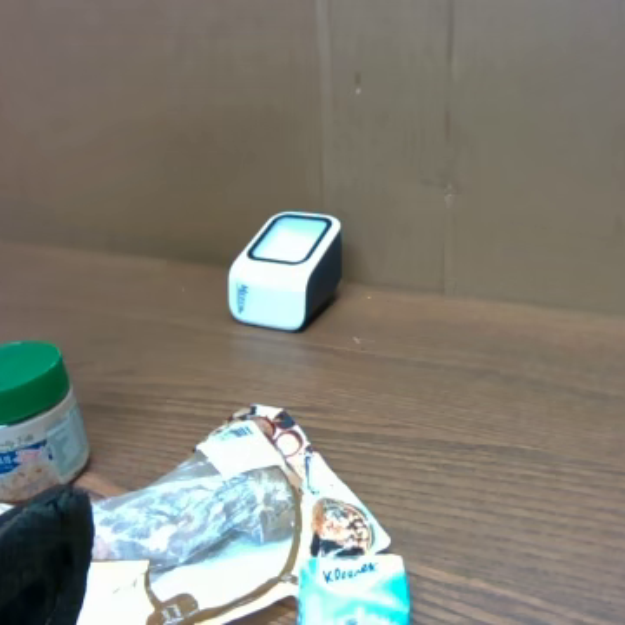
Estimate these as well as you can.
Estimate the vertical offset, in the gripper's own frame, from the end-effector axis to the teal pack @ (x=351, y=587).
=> down 16 cm
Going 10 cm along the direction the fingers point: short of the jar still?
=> yes
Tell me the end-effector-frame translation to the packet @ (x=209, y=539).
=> left 10 cm / down 17 cm / forward 15 cm
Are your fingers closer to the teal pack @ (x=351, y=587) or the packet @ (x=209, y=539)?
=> the teal pack
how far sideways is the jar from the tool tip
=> left 22 cm
